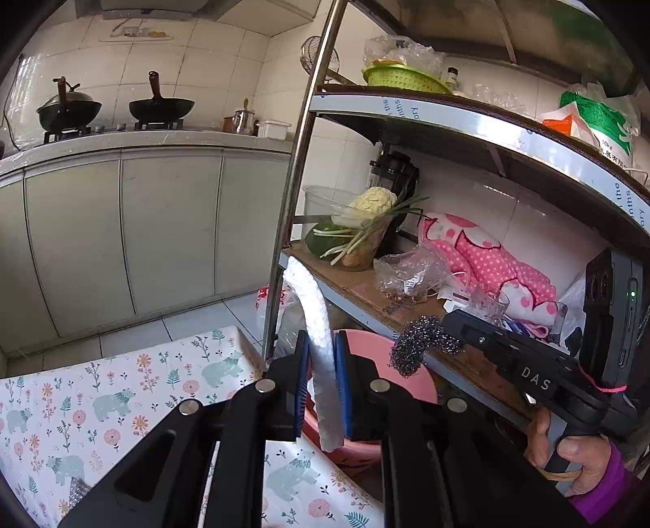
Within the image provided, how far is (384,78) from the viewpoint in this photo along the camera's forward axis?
0.38m

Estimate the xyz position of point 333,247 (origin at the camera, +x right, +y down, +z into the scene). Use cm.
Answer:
(2.2, -6.4, 55.0)

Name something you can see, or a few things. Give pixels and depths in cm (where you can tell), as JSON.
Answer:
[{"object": "steel post", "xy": [293, 203], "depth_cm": 58.2}, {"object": "pink bin", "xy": [366, 345], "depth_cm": 43.0}, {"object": "flowered tablecloth", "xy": [102, 406]}, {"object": "metal shelf rack", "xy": [372, 292], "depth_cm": 50.3}, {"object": "scrubber", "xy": [419, 337], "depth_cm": 20.6}, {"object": "vegetable bowl", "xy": [354, 232], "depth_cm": 53.3}]

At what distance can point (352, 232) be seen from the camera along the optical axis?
53.5 centimetres

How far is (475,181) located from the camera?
1.953ft

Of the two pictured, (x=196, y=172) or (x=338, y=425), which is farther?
(x=196, y=172)

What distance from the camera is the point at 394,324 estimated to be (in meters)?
0.44

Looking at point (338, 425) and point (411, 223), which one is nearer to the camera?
point (338, 425)

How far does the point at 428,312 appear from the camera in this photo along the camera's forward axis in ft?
1.54

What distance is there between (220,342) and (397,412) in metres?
0.33

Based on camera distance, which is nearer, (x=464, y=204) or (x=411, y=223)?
(x=464, y=204)

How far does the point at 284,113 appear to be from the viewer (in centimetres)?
107.5

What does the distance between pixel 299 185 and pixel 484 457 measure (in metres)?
0.59

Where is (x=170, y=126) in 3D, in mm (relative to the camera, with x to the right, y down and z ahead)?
(-661, -647, 790)

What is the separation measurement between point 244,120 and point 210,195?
1.568ft

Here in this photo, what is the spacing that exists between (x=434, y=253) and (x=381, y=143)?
0.52 m

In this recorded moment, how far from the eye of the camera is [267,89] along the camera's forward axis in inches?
44.44

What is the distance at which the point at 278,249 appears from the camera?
62.4cm
